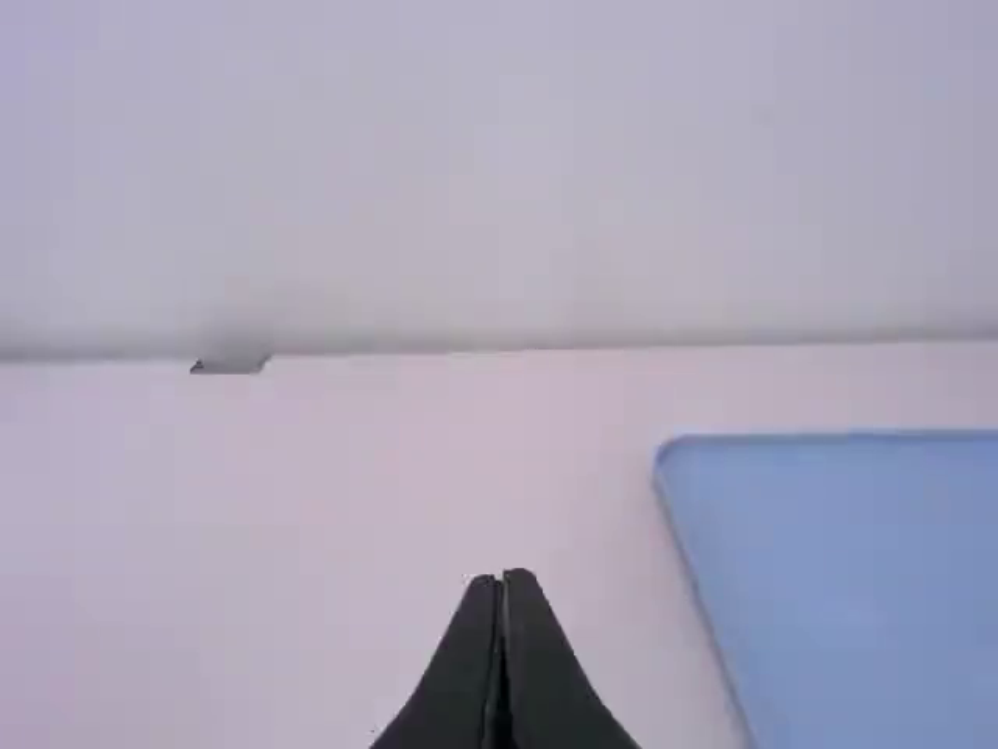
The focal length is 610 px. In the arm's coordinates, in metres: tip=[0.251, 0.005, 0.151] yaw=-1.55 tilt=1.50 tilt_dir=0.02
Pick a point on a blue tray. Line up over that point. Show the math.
Blue tray: at (842, 560)
Going straight down, the gripper lands: below the image
Offset right in the image ≈ 0.192 m
Offset up in the image ≈ 0.185 m
Image right, in the arm's axes = (cos(yaw), sin(yaw)) = (cos(-1.55), sin(-1.55)) = (0.021, -1.000)
Image up, in the arm's axes = (-sin(yaw), cos(yaw)) = (1.000, 0.021)
Move = offset right × image right + offset up × image up = 0.192 × (0.021, -1.000) + 0.185 × (1.000, 0.021) = (0.189, -0.188) m
Goal = tip + move = (0.251, 0.005) + (0.189, -0.188) = (0.440, -0.183) m
Length of the move = √(0.189² + (-0.188)²) = 0.267 m
Lined up before the move (within 0.02 m)? 0.267 ≥ 0.02, so no
